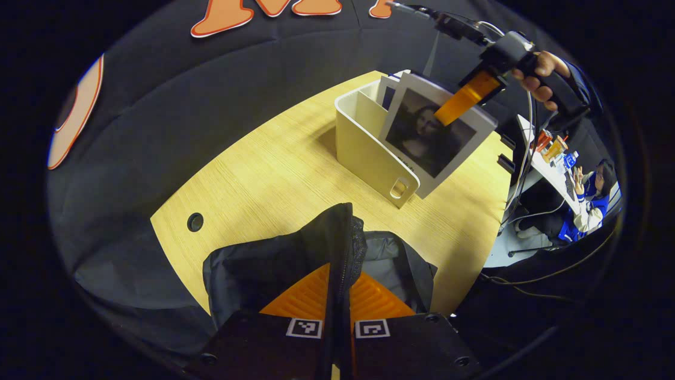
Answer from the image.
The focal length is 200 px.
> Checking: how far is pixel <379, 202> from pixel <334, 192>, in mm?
109 mm
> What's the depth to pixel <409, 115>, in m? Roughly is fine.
0.27 m
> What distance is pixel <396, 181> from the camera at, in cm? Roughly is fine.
37 cm
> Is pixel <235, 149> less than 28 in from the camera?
Yes
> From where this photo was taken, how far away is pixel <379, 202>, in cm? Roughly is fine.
44 cm
